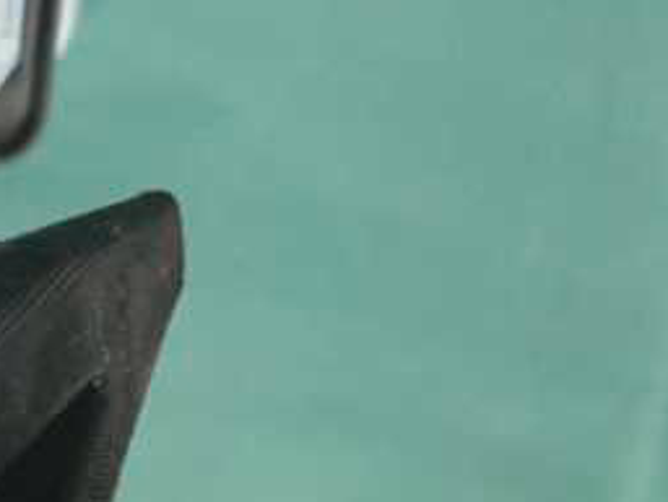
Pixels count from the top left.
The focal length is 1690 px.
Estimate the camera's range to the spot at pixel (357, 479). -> Roughly 49 cm.
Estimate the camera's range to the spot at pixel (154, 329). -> Roughly 16 cm.
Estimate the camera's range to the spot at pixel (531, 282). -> Roughly 47 cm.
